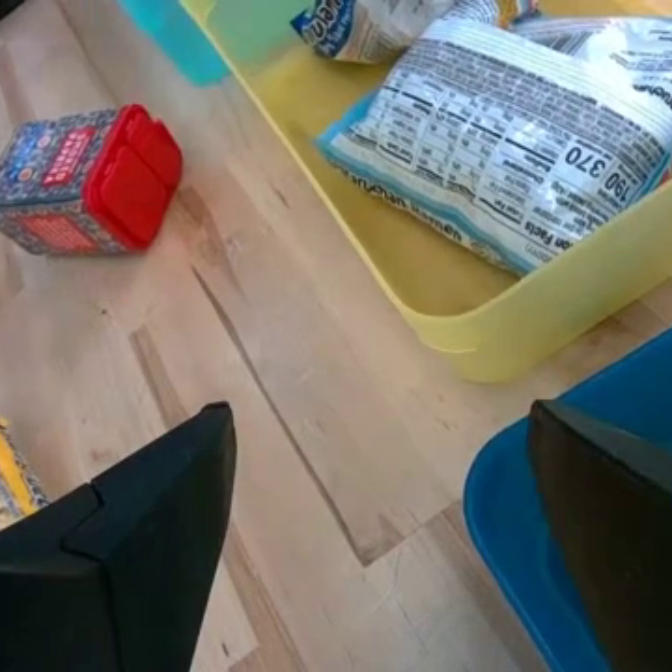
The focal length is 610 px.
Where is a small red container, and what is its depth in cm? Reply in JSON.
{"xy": [83, 183], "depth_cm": 28.3}
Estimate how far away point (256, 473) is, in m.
0.234
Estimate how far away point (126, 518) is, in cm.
6.6
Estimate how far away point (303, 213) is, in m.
0.288
